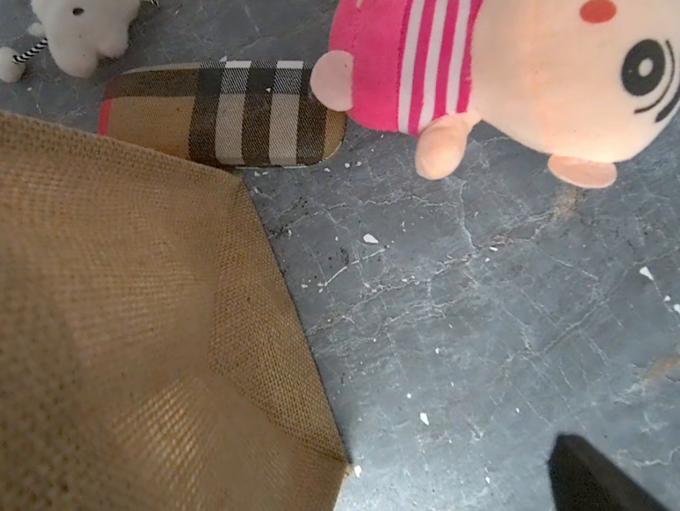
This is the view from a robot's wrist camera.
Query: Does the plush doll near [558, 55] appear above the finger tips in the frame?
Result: Yes.
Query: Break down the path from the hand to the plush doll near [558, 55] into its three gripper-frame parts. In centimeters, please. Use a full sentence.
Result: The fingertips will meet the plush doll near [558, 55] after a gripper-frame move of 10.1 cm to the right, 4.3 cm up and 15.2 cm forward.
